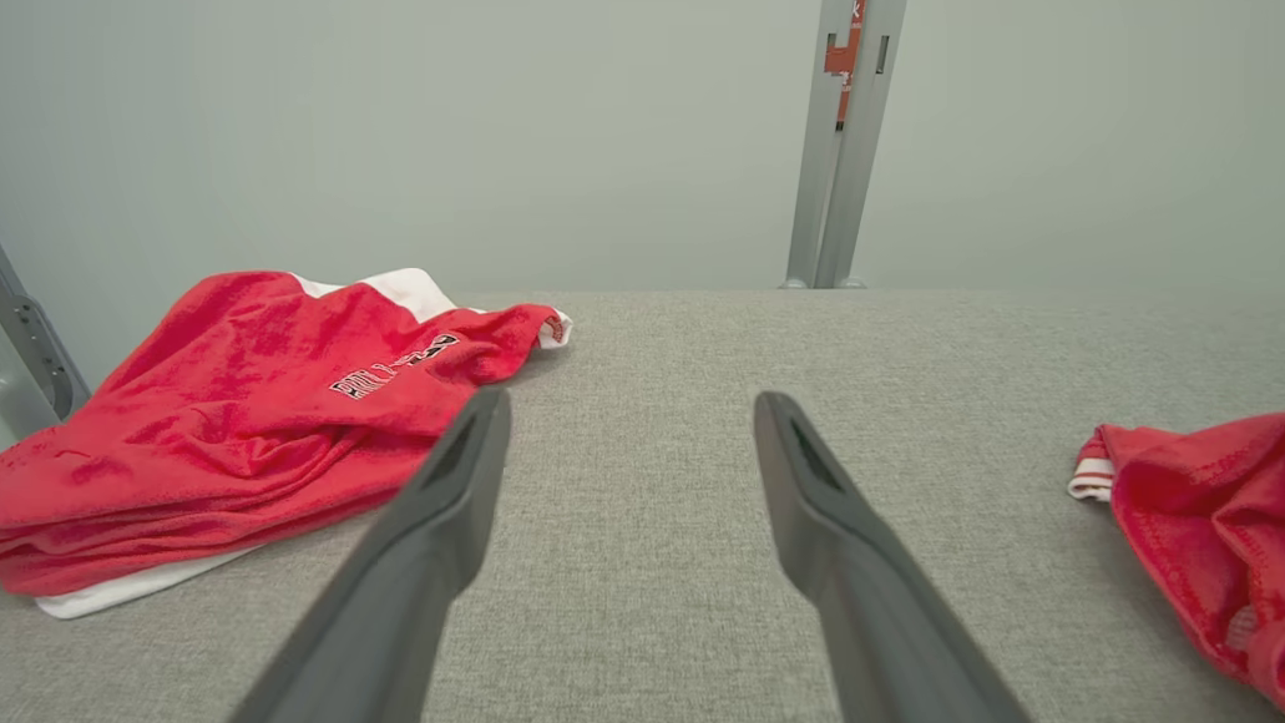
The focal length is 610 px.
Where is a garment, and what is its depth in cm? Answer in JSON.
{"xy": [267, 418], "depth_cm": 25.4}
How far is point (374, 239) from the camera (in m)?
0.712
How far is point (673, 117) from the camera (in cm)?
63.4
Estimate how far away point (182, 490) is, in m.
0.219
